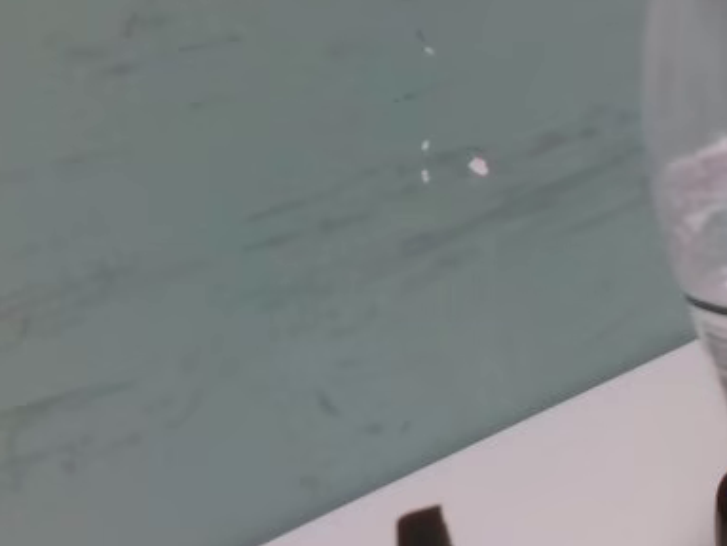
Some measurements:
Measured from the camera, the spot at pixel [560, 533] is 43.6cm away.
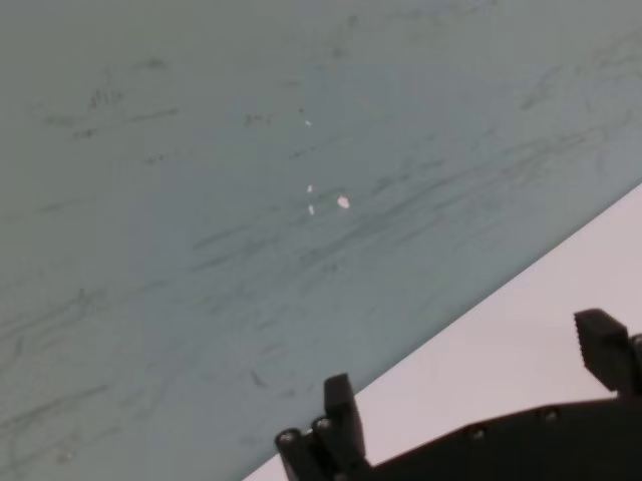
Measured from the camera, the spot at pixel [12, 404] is 29.5cm away.
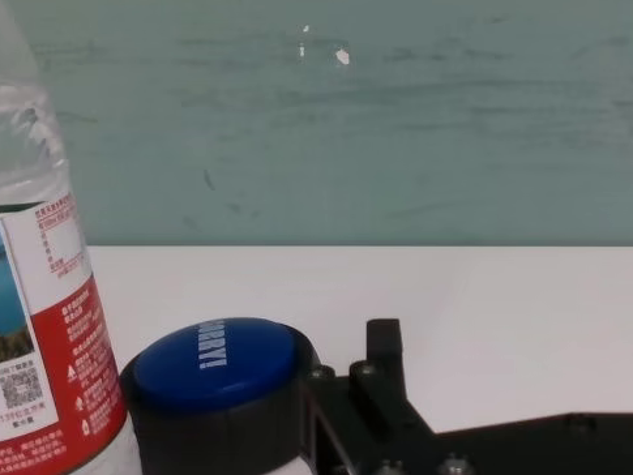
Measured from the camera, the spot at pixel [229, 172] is 53.6cm away.
